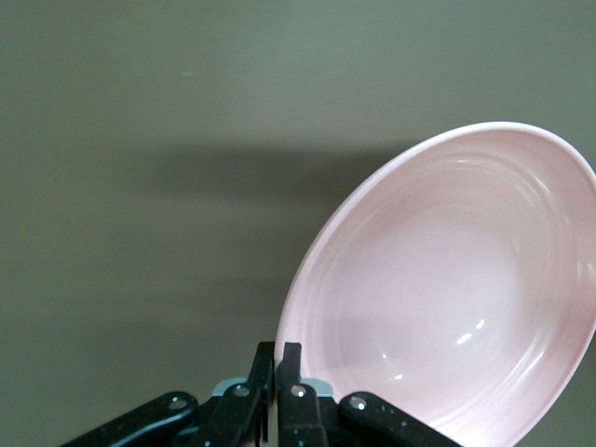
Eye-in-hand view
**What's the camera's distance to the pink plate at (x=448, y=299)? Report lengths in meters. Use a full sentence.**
The range from the camera to the pink plate at (x=448, y=299) is 0.181 m.

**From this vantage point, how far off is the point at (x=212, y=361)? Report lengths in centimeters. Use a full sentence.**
Looking through the camera, the point at (x=212, y=361) is about 26.5 cm away.

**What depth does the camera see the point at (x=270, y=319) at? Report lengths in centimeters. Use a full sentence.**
Seen from the camera, the point at (x=270, y=319) lies at a depth of 25.6 cm.

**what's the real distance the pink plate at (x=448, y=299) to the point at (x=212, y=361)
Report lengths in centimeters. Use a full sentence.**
The point at (x=212, y=361) lies at a distance from the pink plate at (x=448, y=299) of about 17.4 cm.

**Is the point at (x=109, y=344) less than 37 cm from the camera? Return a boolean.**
True

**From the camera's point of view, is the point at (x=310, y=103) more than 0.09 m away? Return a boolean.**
True

